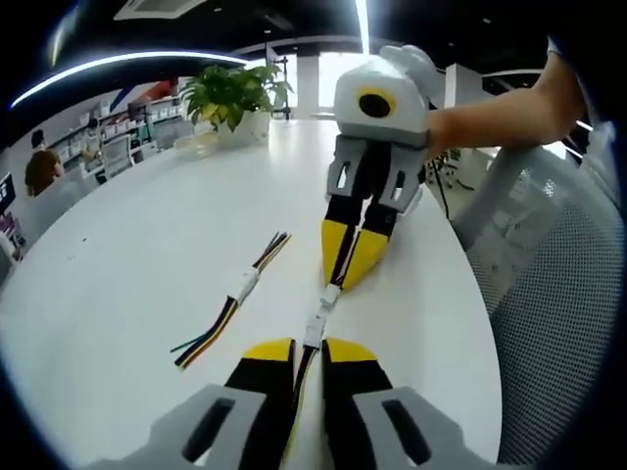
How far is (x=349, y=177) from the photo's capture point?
0.164 metres

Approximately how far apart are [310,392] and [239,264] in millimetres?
127

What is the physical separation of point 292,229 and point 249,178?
0.646 ft

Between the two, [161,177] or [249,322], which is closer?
[249,322]

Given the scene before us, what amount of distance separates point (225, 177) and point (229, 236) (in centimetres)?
21.7

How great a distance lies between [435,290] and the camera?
6.23 inches

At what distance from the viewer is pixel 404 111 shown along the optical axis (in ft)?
0.372

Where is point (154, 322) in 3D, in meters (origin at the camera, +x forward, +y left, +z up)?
(0.126, 0.130, -0.065)

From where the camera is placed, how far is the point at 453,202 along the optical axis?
2.263 meters

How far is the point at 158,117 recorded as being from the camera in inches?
146.14

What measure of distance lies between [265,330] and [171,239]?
6.93 inches

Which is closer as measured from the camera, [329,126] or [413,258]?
[413,258]

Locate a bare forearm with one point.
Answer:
[500, 113]

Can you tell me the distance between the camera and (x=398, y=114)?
11.8 cm

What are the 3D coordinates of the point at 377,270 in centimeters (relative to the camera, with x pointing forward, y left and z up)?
(18.0, -6.1, -2.4)

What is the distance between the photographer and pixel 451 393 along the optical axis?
0.085m

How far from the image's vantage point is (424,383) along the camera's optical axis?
0.314 ft

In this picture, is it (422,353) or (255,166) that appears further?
(255,166)
